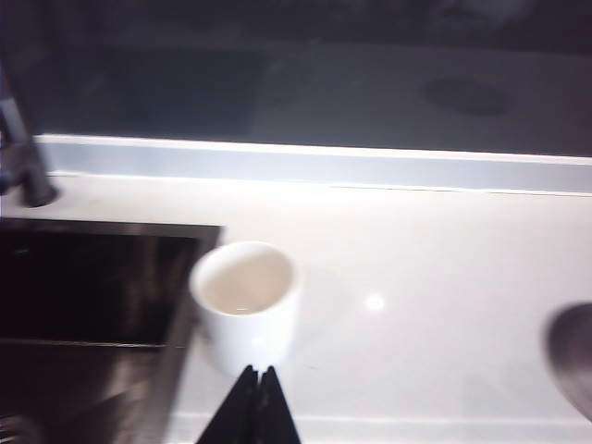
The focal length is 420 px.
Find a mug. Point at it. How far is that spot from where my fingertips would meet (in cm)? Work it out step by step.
Where the fingertips would meet: at (262, 384), depth ≈ 9.6 cm
Mug: at (245, 282), depth ≈ 39.6 cm
Forward = object depth − fingertip depth = 39.6 − 9.6 = 30.0 cm
Right of the fingertips ≈ -4.4 cm
Down from the fingertips ≈ 2.1 cm
Straight-line distance = √(forward² + right² + down²) = √(30.0² + (-4.4)² + 2.1²) = 30.4 cm
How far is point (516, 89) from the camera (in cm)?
55.1
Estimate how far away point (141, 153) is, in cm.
57.6
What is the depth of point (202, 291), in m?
0.35
